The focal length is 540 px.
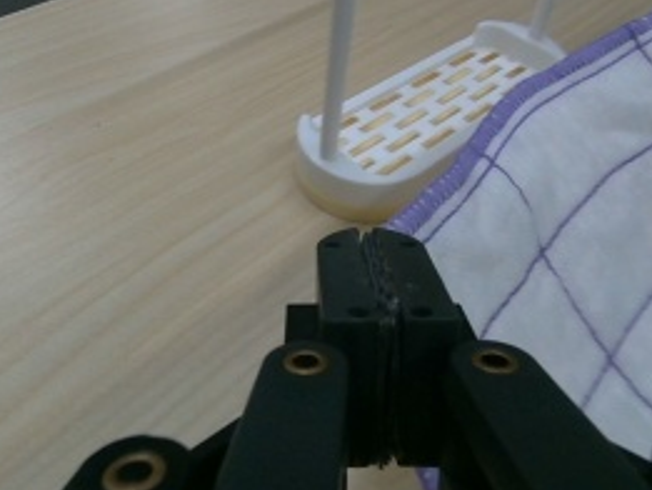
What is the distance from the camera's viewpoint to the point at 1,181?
24.8 centimetres

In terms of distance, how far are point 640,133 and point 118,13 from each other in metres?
0.310

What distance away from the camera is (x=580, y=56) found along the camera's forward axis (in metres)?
0.200

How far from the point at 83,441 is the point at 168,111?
0.174 metres

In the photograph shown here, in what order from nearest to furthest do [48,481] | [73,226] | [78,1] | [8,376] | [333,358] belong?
[333,358] → [48,481] → [8,376] → [73,226] → [78,1]

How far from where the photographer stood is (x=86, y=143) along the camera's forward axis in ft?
0.878

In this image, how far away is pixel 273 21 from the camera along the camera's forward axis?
34.8cm

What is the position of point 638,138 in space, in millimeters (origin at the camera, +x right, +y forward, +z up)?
(117, 203, 40)

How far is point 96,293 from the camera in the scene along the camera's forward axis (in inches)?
8.41

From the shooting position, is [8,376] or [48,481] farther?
[8,376]

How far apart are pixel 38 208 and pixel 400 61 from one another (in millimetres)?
215

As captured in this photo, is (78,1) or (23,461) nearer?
(23,461)

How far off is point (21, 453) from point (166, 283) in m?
0.076

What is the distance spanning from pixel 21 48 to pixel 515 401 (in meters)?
0.351

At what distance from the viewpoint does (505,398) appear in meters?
0.065

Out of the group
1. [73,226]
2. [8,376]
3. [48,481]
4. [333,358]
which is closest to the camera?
[333,358]

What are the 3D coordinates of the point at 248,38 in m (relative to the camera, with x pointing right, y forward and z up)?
(-0.048, 0.334, 0.128)

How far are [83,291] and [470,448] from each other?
18.4cm

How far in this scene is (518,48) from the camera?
0.304m

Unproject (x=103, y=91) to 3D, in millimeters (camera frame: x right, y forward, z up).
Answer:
(-122, 295, 85)

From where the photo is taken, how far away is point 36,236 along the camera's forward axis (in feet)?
0.753

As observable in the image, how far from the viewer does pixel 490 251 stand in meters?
0.170
